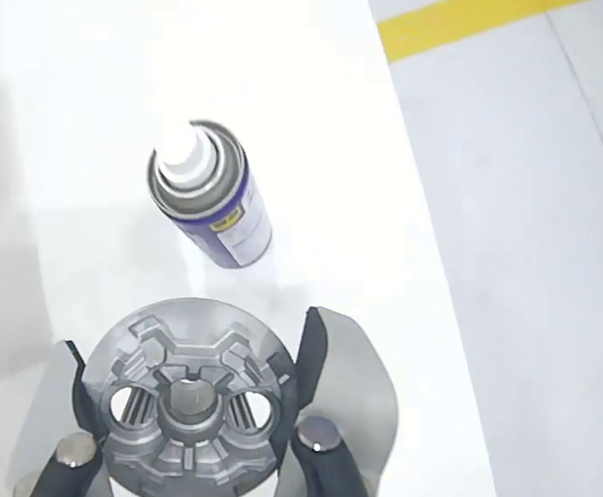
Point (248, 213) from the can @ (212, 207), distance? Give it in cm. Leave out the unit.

3.1

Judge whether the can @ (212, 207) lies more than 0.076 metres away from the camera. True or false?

True.

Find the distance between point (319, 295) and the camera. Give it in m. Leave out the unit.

0.261

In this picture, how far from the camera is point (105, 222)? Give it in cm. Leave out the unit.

28.4

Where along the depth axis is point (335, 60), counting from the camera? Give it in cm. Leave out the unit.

29.4

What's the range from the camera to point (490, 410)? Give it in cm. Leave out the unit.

80.5

